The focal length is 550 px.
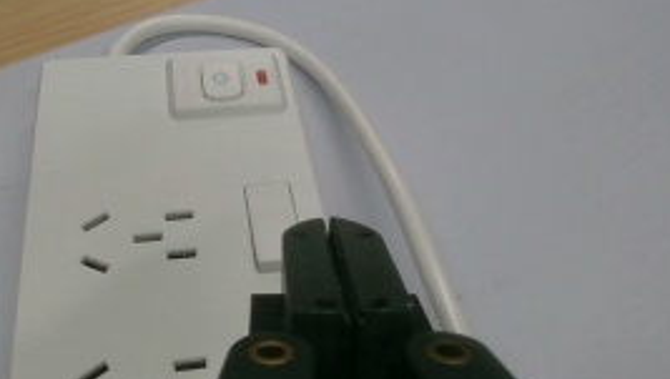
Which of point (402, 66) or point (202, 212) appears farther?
point (402, 66)

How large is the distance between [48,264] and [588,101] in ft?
0.728

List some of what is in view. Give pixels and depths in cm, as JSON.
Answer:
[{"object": "white power strip", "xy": [141, 297], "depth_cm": 13.4}]

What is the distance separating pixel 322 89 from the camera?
0.746 feet

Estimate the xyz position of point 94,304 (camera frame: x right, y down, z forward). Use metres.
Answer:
(-0.062, 0.029, 0.131)

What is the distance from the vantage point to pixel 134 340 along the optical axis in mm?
127

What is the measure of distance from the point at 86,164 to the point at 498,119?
161 millimetres

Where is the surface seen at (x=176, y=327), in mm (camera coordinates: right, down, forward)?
(-40, 35, 131)

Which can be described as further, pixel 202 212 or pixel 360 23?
pixel 360 23

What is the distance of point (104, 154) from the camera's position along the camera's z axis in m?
0.159

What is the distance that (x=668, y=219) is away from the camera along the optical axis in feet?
0.703

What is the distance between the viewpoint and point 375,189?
0.201 meters

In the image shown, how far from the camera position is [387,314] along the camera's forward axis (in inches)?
3.06

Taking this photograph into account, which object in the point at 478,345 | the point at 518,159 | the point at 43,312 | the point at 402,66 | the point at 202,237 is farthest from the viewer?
the point at 402,66

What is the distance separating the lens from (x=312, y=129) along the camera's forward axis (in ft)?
0.700

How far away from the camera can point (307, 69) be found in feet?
0.737

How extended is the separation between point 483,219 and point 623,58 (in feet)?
0.417

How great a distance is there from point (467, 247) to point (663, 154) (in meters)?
0.102
